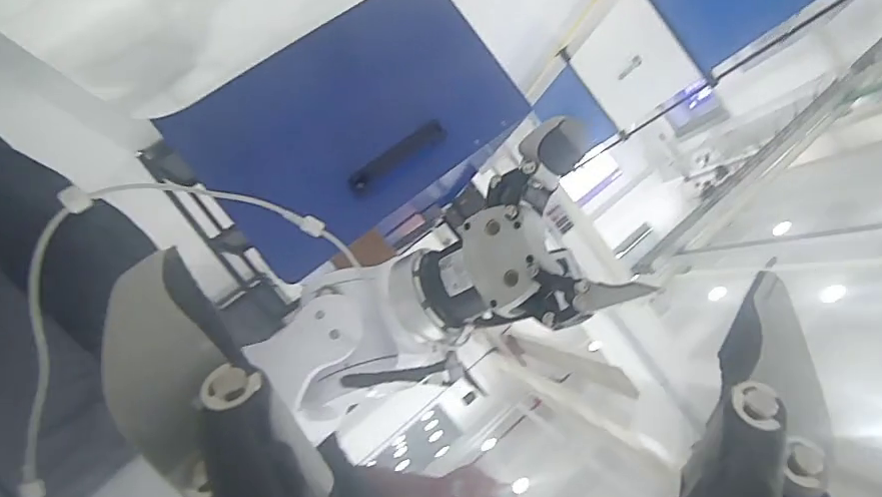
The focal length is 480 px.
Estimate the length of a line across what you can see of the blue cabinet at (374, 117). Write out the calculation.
Real size ~ 36.7 cm
Edges: (244, 192), (490, 51)
Size in the image = sqrt((490 - 244)**2 + (192 - 51)**2) = 284 px
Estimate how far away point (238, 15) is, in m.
0.40
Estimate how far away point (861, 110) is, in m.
5.53
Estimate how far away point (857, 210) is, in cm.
512.7
